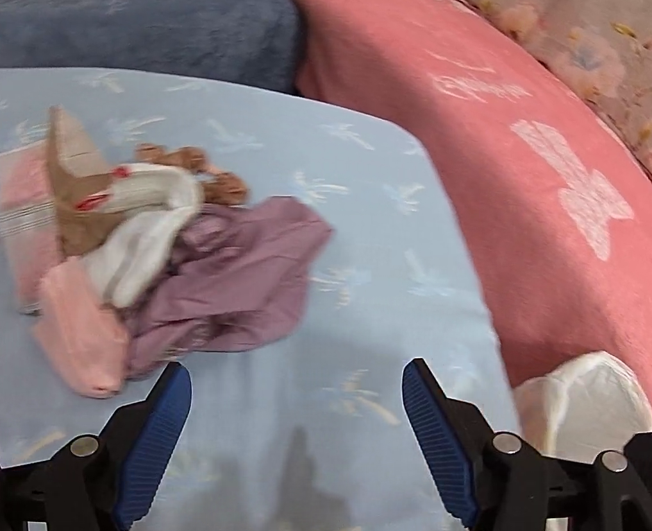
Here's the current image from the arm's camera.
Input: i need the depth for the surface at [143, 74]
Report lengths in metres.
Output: Roughly 0.33 metres from the viewpoint.
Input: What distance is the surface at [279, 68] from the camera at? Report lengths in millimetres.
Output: Somewhere near 663 millimetres.
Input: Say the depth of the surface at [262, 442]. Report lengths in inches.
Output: Maybe 8 inches.
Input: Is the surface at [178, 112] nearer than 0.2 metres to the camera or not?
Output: No
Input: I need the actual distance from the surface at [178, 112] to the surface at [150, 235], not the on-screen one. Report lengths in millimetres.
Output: About 184 millimetres.
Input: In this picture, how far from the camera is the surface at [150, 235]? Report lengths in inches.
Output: That's 7 inches.
